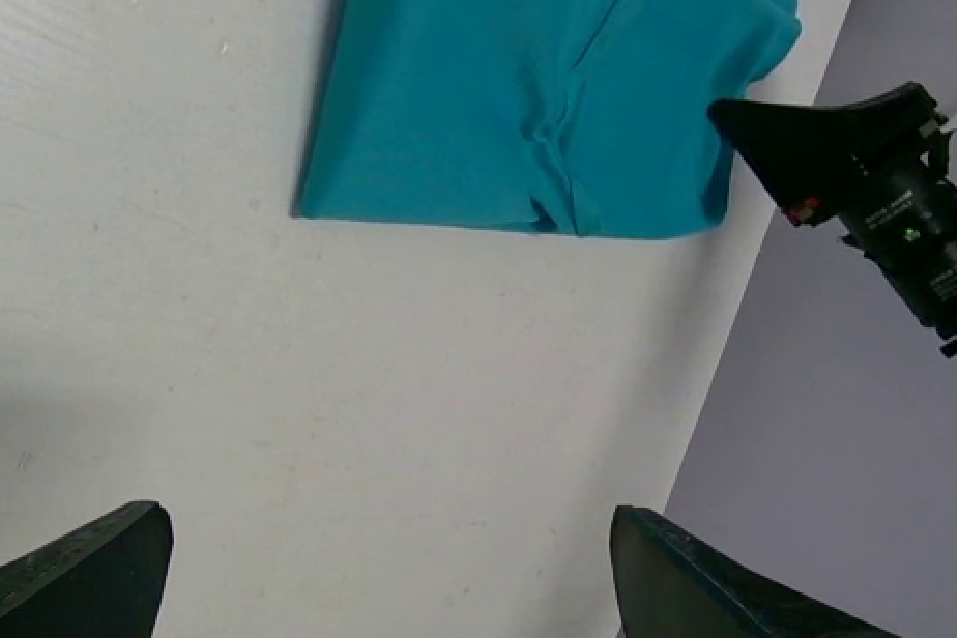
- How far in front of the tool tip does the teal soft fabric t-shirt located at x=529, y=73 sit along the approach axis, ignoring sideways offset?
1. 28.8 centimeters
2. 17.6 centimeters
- 1
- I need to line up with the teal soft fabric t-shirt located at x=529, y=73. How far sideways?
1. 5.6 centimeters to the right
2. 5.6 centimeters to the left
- 1
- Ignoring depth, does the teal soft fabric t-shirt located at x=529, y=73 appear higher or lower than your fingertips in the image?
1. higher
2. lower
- 1
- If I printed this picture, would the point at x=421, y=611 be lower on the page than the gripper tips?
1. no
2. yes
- 2
